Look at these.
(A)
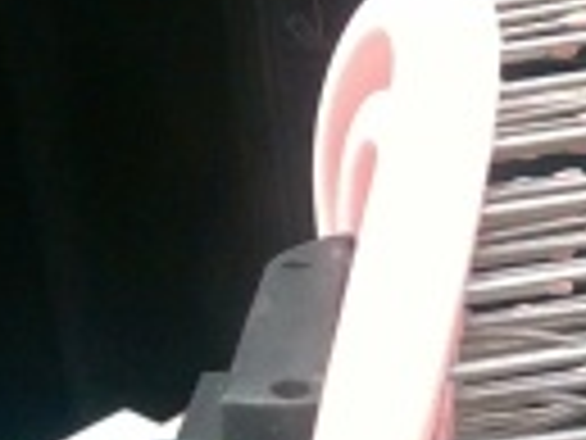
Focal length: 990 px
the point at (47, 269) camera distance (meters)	1.39
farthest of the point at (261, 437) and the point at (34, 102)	point at (34, 102)
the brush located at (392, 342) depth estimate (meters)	0.07
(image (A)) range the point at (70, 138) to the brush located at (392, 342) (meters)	1.34
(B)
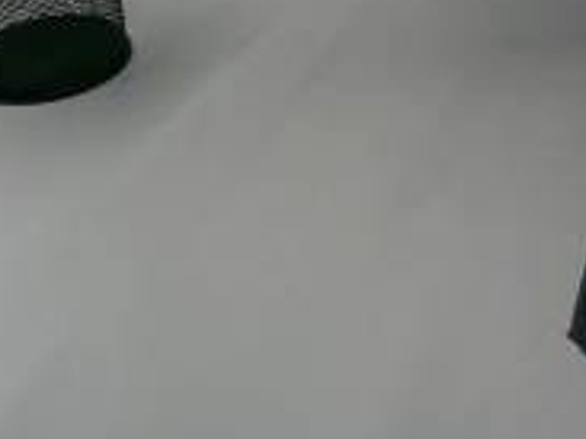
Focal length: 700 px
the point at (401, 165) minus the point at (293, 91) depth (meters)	-0.04
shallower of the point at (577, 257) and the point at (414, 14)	point at (577, 257)
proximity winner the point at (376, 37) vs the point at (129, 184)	point at (129, 184)
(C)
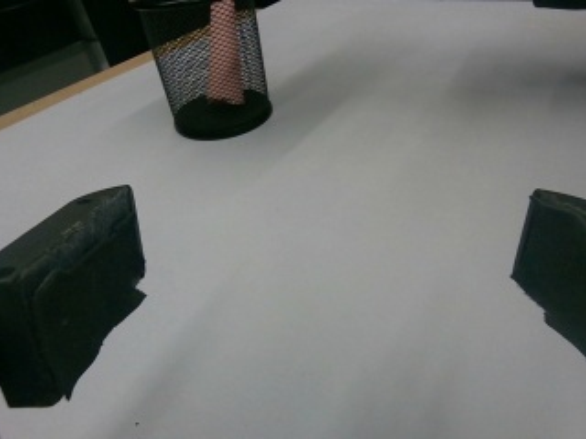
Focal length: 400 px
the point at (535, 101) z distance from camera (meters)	0.30
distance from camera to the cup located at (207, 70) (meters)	0.29
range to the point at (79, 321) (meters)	0.07
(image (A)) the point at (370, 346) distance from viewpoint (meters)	0.07
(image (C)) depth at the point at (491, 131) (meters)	0.28
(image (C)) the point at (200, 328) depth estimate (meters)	0.18
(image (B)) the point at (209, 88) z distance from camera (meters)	0.31
